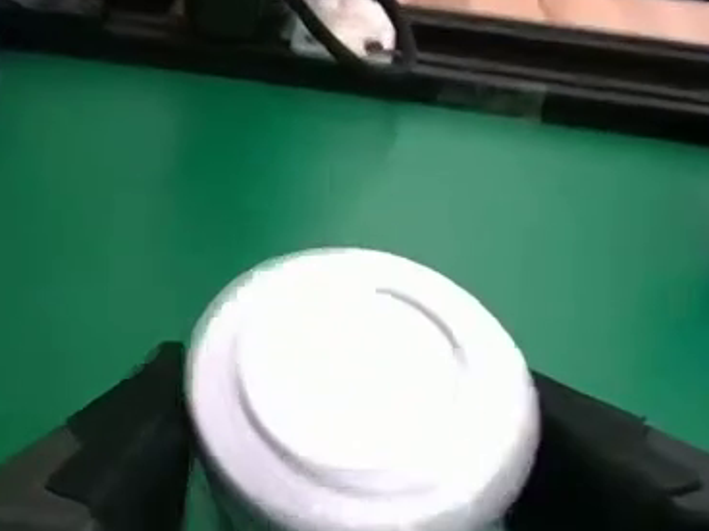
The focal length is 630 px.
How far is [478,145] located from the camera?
0.315m

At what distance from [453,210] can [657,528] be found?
0.728ft

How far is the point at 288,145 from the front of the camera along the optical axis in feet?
0.962

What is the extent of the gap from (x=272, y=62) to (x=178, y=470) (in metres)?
0.267

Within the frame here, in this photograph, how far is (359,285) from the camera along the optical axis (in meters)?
0.094

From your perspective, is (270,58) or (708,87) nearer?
(270,58)

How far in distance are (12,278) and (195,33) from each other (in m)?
0.166

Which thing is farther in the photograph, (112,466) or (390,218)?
(390,218)

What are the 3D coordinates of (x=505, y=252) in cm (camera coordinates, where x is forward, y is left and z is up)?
(26.7, -6.1, 0.5)

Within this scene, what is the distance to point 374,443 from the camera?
0.255 ft

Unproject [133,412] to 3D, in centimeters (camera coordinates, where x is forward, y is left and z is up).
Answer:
(7.6, 2.8, -1.9)

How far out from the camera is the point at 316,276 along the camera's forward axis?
0.309 feet

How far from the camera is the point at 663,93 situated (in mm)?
337

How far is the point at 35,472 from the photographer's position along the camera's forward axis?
0.060 meters

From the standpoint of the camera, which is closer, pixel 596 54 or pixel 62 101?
pixel 62 101

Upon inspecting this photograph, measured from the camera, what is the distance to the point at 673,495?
0.063m

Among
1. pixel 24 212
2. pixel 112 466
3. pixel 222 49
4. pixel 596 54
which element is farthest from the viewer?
pixel 596 54

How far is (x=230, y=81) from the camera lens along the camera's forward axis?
32.2 cm

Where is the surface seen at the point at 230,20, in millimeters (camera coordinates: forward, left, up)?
(309, 63, 123)

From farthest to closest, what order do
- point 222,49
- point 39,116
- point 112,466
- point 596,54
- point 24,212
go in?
point 596,54 > point 222,49 > point 39,116 > point 24,212 > point 112,466

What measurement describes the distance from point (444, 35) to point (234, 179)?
163mm

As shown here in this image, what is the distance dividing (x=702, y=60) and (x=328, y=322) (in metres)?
0.350
